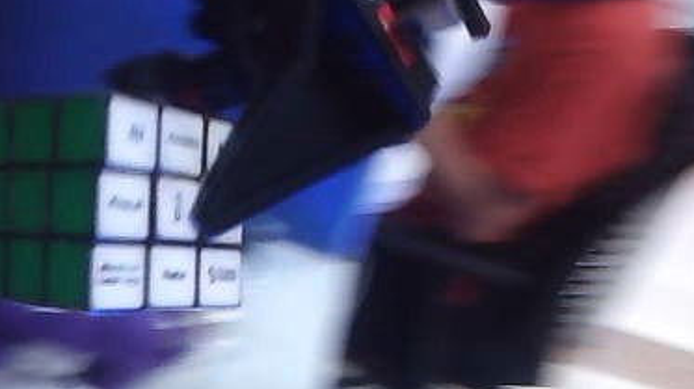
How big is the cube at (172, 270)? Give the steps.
Physical size ≈ 1.6 cm
Endpoints: (172, 246), (172, 306)
Size in pixels = 306 - 246 = 60 px
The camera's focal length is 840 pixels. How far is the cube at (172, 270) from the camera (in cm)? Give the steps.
Depth = focal length · physical size / size in pixels = 840 · 1.6 / 60 = 22.4 cm
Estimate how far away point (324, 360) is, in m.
0.74
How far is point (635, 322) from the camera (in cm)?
256.2
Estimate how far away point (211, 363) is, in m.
0.69
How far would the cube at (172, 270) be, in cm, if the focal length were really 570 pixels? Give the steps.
Depth = focal length · physical size / size in pixels = 570 · 1.6 / 60 = 15.2 cm
